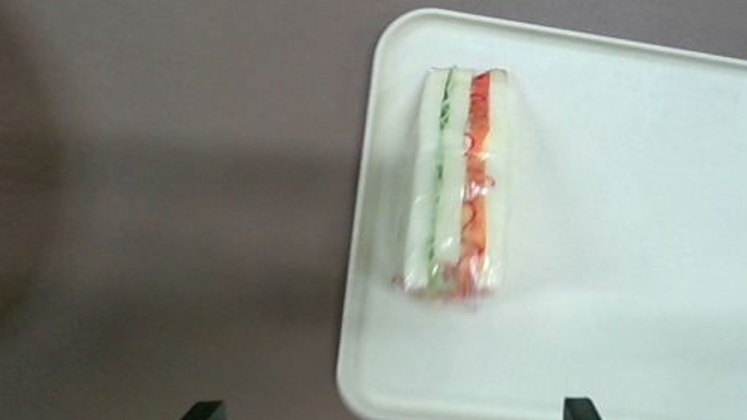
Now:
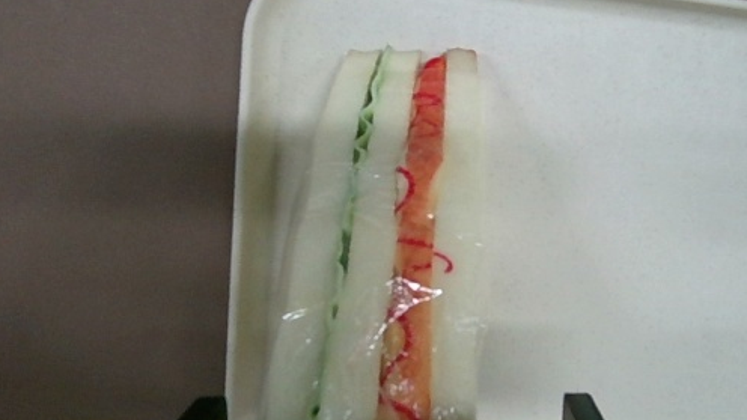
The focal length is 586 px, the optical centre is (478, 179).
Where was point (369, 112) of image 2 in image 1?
[447, 103]
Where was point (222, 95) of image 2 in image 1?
[355, 91]
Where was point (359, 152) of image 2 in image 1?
[443, 124]
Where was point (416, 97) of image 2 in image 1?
[472, 95]
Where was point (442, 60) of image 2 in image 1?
[486, 75]
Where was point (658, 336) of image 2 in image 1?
[610, 248]
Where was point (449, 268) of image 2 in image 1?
[493, 183]
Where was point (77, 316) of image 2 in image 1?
[262, 220]
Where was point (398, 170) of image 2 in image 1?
[465, 134]
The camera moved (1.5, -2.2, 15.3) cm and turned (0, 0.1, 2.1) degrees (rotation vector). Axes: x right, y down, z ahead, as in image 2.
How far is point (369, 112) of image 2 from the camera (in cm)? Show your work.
In image 1: (447, 103)
Lens distortion: small
With the camera's turn undone = (447, 103) rotated by (0, -0.1, -2.1) degrees = (443, 104)
Disparity in x = 443 − 369 = 74 px
Pixels from centre = 443 − 478 = -35 px
Depth = (focal length × move right − pixels from centre × move ahead) / disparity = (586 × 1.5 − (-35) × 15.3) / 74 = (879 − (-535.5)) / 74 = 1414.5 / 74 = 19.1 cm
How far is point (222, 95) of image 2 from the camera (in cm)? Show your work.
In image 1: (355, 91)
Lens distortion: small
With the camera's turn undone = (355, 91) rotated by (0, -0.1, -2.1) degrees = (351, 96)
Disparity in x = 351 − 222 = 129 px
Pixels from centre = 351 − 478 = -127 px
Depth = (focal length × move right − pixels from centre × move ahead) / disparity = (586 × 1.5 − (-127) × 15.3) / 129 = (879 − (-1943.1)) / 129 = 2822.1 / 129 = 21.9 cm
